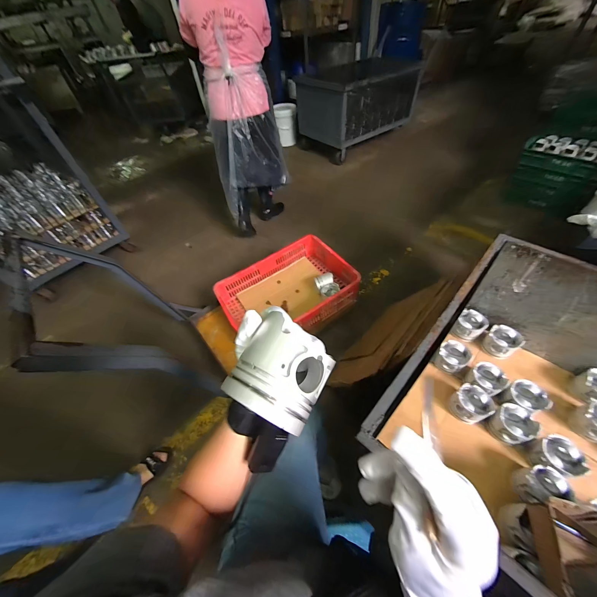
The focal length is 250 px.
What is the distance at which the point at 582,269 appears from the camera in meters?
0.645

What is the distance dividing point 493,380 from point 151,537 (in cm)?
92.6

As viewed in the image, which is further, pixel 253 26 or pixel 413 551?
pixel 253 26

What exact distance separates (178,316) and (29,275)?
1.139m

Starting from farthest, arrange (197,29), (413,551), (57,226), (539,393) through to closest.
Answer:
(57,226)
(197,29)
(539,393)
(413,551)

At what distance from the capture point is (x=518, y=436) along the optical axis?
26.19 inches

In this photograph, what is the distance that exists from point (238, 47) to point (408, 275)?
1444mm

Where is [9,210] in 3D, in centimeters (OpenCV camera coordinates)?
(-178.6, -54.6, 155.1)

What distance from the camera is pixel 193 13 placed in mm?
1159

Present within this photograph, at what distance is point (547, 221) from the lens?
1.622 meters

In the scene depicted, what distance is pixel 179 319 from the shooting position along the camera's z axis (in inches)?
47.00

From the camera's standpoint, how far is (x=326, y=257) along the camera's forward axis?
1302mm

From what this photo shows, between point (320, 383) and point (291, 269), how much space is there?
1.193m

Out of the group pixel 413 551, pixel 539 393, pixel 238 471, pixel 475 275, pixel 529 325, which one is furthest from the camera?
pixel 529 325

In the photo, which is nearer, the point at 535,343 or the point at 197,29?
the point at 535,343

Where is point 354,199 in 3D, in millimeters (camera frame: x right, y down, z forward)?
(321, -574, 1449)

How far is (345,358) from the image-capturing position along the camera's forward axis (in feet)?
4.091

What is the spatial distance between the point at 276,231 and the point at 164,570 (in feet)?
6.315

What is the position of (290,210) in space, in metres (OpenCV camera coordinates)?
(-0.068, -0.761, 2.181)

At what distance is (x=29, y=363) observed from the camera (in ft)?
1.388

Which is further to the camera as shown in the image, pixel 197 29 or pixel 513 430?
pixel 197 29

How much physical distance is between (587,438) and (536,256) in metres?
0.513

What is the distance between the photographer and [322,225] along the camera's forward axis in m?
1.566
